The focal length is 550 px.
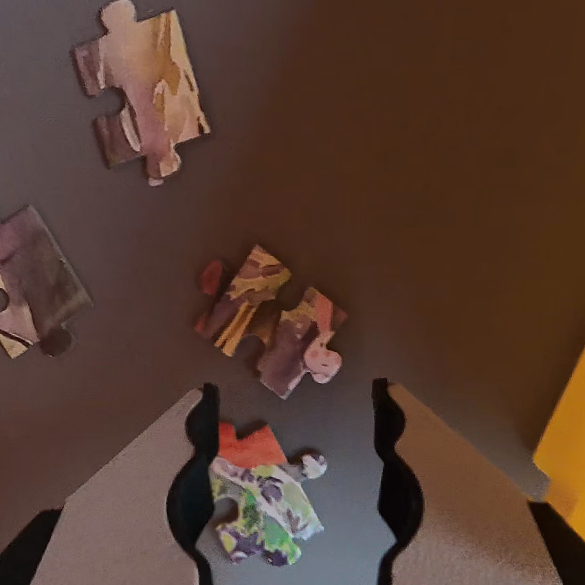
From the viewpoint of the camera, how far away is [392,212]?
168 millimetres

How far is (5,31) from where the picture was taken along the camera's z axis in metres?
0.185

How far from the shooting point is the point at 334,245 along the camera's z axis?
0.554 feet

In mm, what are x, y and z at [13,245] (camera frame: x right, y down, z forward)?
(-84, -12, 177)

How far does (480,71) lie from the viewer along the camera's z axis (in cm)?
17.1

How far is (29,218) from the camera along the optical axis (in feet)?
0.584

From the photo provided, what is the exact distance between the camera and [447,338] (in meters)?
0.162

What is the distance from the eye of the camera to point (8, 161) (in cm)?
18.1

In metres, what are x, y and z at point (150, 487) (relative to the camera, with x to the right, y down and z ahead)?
(-0.025, 0.034, 0.093)

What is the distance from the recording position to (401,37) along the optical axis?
174mm

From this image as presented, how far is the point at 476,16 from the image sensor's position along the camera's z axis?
6.81 inches
